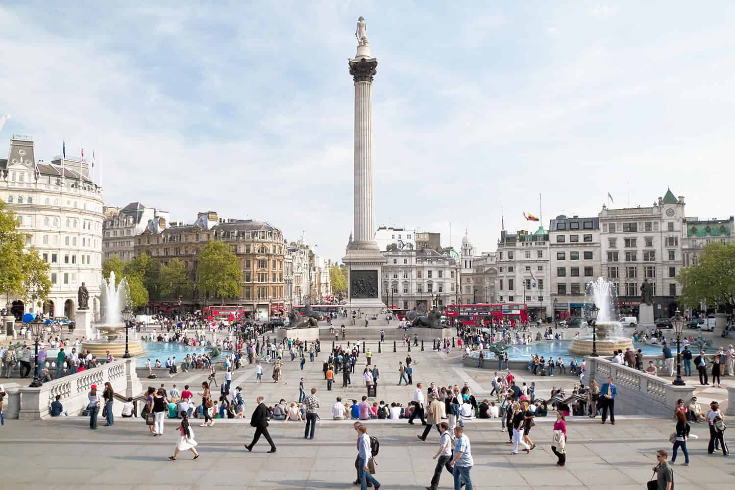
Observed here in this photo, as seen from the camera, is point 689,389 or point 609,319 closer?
point 689,389

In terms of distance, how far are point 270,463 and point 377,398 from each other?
12531 millimetres

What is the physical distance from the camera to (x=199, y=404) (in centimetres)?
2436

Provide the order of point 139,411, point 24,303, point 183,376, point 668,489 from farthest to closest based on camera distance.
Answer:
point 24,303
point 183,376
point 139,411
point 668,489

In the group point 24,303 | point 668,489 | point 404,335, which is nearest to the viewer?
point 668,489

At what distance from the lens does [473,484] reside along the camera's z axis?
11953mm

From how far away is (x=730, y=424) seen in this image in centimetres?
1661

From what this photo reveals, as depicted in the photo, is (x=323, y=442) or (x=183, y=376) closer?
(x=323, y=442)

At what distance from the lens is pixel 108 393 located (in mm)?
17250

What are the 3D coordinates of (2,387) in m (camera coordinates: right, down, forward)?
(-12.24, 4.79, 19.14)

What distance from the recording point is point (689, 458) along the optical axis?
1333cm

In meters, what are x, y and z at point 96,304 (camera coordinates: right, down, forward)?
(-37.37, 8.20, 78.62)

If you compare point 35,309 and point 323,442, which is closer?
point 323,442

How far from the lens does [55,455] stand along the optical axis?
45.4 ft

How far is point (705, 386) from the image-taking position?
25.1m

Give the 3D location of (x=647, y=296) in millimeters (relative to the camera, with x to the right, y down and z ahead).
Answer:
(27507, 5087, 56156)

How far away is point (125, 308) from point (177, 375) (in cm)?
544

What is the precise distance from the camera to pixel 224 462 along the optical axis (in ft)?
44.1

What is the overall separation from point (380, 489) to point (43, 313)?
235 ft

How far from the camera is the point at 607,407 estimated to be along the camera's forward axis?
56.9 ft

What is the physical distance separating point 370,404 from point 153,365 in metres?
19.3

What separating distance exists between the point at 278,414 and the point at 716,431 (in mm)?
12349

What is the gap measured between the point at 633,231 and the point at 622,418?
2664 inches
